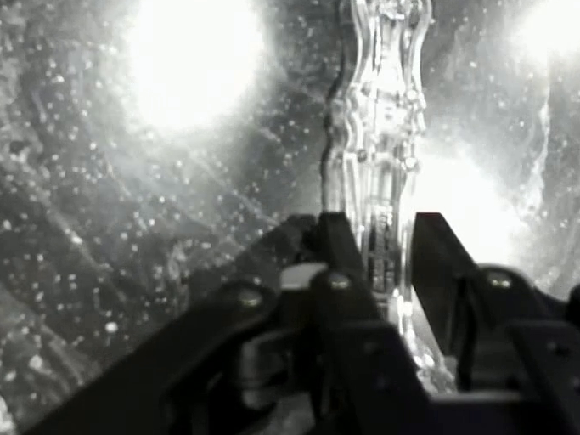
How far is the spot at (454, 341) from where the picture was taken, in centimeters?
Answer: about 14.0 centimeters
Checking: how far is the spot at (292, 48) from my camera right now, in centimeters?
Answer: about 18.3 centimeters
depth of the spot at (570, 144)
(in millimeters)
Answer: about 204 millimeters
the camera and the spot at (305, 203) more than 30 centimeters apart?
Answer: no
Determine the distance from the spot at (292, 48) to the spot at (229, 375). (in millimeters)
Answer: about 104 millimeters
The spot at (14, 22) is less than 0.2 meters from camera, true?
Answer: yes
